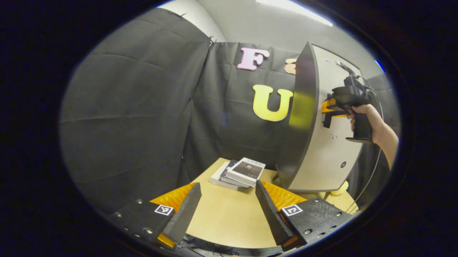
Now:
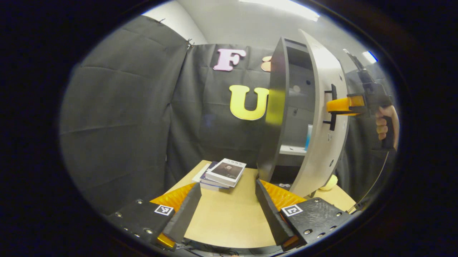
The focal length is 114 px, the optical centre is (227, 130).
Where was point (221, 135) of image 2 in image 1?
[241, 134]
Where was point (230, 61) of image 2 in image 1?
[254, 61]
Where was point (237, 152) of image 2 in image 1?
[257, 152]
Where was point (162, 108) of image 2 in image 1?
[183, 103]
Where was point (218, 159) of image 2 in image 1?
[237, 158]
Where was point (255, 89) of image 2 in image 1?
[279, 90]
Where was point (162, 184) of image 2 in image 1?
[175, 180]
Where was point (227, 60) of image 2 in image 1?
[251, 59]
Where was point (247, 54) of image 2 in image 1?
[270, 55]
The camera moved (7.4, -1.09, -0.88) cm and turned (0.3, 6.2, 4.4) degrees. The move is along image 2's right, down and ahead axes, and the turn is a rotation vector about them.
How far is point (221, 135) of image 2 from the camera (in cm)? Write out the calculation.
Match in image 1: (241, 134)
Lens distortion: small
Corrected for the turn = (241, 134) rotated by (-0.3, -6.2, -4.4) degrees = (229, 134)
Parallax in x = 229 − 221 = 8 px, too small to triangulate
Depth ≈ 98.6 cm
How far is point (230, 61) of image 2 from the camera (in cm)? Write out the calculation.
Match in image 1: (254, 61)
Lens distortion: too large to triangulate
Depth ≈ 97.2 cm
